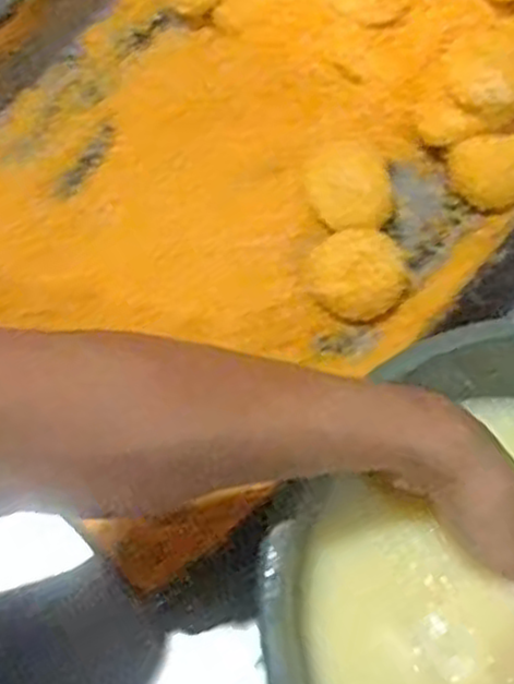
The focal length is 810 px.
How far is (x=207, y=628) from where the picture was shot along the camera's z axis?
0.49m

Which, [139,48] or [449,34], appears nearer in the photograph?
[449,34]

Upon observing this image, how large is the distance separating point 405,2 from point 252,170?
0.15 meters

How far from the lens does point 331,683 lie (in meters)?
0.42

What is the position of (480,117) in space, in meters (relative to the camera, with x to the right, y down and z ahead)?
(0.152, -0.153, 0.572)

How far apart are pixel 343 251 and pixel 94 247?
0.576 feet

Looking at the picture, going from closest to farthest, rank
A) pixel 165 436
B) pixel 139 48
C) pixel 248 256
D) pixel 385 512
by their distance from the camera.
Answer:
pixel 165 436, pixel 385 512, pixel 248 256, pixel 139 48

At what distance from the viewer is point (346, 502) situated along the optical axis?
0.44 meters

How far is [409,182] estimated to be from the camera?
60.7cm

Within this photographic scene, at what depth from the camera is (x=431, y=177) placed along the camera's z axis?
60.9cm

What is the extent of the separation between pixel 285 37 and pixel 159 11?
0.11m

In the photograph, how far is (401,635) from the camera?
0.43 m

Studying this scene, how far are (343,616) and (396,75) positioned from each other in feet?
1.26

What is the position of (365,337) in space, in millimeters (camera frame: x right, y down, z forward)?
(73, -3, 559)

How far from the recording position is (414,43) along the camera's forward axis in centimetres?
59.4

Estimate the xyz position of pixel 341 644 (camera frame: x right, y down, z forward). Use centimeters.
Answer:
(4.5, 16.3, 43.1)

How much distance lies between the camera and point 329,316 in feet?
1.82

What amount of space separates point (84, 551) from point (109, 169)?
0.918 ft

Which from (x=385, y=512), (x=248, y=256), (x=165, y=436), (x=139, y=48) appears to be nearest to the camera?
(x=165, y=436)

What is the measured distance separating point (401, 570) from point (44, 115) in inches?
16.65

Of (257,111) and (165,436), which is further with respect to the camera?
(257,111)

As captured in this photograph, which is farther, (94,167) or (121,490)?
(94,167)

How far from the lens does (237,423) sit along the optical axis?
322 mm
